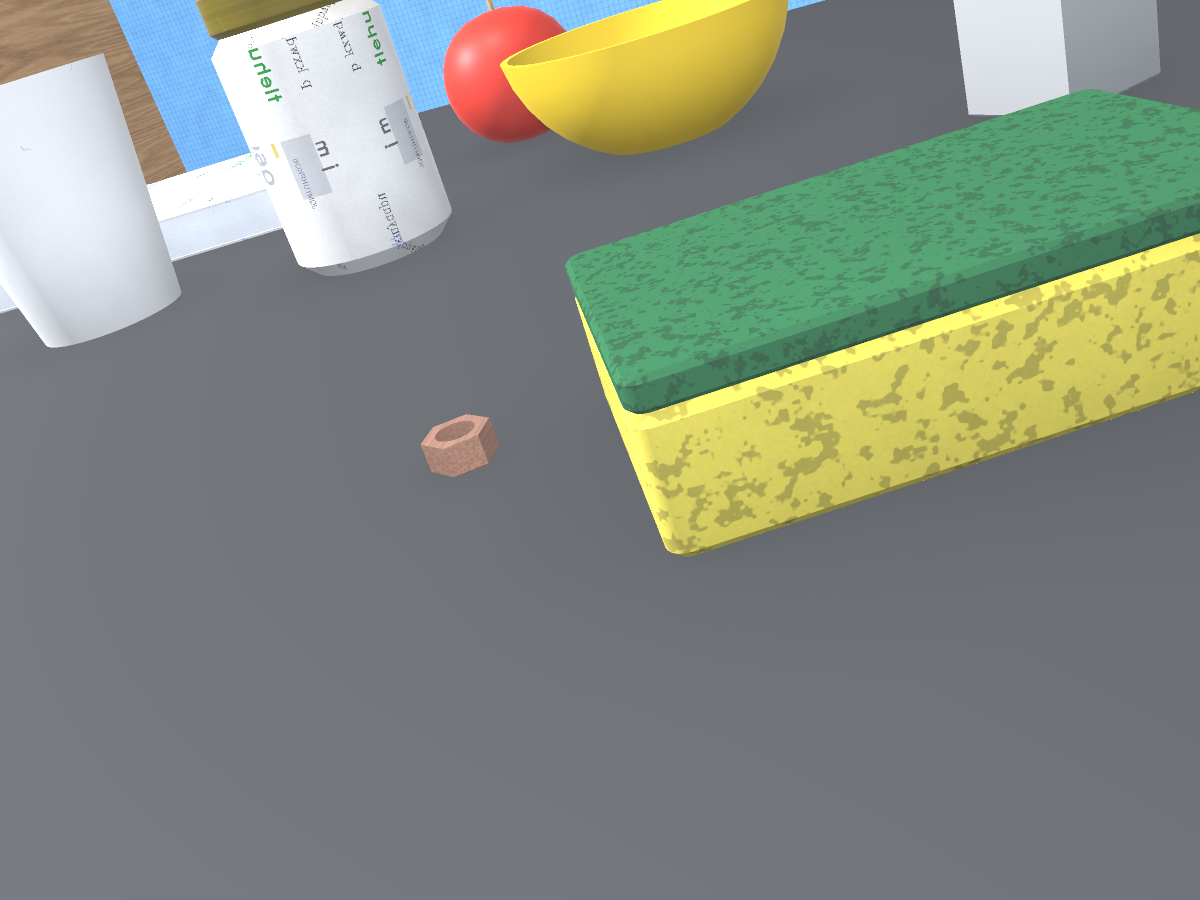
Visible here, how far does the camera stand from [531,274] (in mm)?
329

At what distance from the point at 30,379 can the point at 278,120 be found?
0.13 meters

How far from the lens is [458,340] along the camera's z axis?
11.55 inches

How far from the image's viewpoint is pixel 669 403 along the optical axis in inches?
6.10

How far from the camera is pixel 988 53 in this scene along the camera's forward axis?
32.7cm

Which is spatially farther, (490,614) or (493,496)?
(493,496)

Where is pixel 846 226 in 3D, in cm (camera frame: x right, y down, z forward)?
(4.2, -3.8, 18.4)

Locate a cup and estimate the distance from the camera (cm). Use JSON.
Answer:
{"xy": [76, 208], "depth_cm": 40.1}

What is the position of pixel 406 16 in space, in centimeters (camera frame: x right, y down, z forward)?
(-62.1, -139.1, 350.2)

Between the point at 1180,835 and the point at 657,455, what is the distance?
80 millimetres

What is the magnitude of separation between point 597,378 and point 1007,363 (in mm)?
102

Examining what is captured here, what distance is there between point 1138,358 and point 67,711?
17.8cm

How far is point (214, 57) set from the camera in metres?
0.37

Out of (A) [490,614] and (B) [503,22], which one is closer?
(A) [490,614]

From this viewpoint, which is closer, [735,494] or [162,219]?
[735,494]

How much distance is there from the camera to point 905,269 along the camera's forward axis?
0.16 metres

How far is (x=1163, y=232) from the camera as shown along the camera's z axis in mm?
154

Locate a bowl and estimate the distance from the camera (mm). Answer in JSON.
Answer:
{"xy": [650, 72], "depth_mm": 391}

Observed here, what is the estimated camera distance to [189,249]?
20.53 inches
